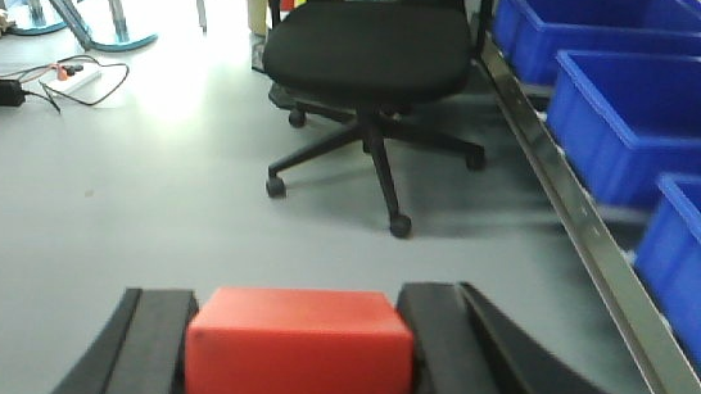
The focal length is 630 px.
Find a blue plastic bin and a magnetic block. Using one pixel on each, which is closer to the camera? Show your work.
Blue plastic bin: at (633, 89), depth ~ 135.7 cm
Magnetic block: at (299, 374), depth ~ 8.8 cm
Comparison: 8.8 < 135.7
Answer: magnetic block
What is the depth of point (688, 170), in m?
1.077
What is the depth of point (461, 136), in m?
1.961
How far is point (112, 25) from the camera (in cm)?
266.7
